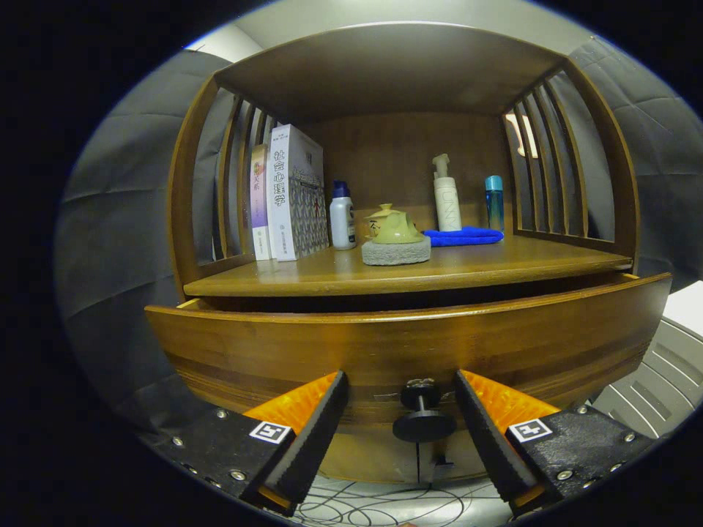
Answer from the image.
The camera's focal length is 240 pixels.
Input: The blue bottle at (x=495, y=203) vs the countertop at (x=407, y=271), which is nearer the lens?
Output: The countertop, it seems.
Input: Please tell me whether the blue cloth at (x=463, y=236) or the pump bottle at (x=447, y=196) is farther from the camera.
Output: The pump bottle is deeper.
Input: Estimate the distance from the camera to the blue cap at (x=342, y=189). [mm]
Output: About 407 millimetres.
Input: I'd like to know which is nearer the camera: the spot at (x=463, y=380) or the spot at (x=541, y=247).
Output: The closer one is the spot at (x=463, y=380).
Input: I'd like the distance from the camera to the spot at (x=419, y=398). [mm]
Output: Maybe 120 millimetres.
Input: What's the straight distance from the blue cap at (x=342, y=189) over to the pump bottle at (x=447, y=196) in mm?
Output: Somewhere around 193 millimetres.
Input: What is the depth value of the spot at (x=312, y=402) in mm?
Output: Close to 104 millimetres.
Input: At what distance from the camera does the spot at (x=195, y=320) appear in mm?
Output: The depth is 160 millimetres.
